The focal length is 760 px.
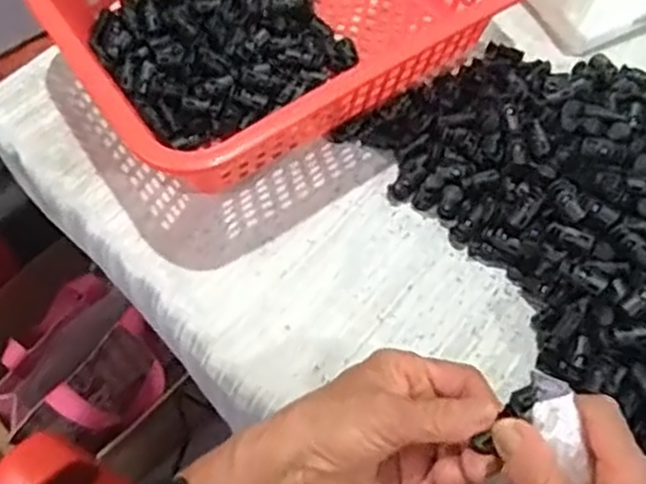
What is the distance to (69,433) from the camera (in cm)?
84.7

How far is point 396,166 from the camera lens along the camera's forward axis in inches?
19.78

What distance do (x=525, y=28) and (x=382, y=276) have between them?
9.23 inches

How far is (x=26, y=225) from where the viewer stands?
3.487 ft

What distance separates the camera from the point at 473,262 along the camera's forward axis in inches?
18.74

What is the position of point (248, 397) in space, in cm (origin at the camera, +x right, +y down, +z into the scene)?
(-4.3, 8.8, 43.9)

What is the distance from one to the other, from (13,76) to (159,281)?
0.200 m

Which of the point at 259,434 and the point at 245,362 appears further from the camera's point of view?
the point at 245,362

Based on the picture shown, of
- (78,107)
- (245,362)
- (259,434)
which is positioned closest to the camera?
(259,434)

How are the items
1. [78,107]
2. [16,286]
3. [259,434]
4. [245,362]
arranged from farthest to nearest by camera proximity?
1. [16,286]
2. [78,107]
3. [245,362]
4. [259,434]

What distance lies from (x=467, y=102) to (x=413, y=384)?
0.204 m

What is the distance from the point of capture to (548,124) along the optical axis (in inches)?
18.98

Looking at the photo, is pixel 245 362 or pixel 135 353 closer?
pixel 245 362

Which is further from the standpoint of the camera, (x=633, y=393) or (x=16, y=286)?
(x=16, y=286)

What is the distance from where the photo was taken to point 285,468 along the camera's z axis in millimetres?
377

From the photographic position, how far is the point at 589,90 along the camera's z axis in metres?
0.511

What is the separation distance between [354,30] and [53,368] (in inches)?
21.07

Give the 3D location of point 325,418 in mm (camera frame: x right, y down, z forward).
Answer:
(1, 87, 383)

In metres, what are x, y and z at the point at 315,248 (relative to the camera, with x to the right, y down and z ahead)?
(-0.005, 0.003, 0.477)

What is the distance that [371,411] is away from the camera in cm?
36.8

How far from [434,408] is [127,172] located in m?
0.253

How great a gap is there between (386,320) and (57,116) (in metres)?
0.265

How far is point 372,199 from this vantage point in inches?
19.47
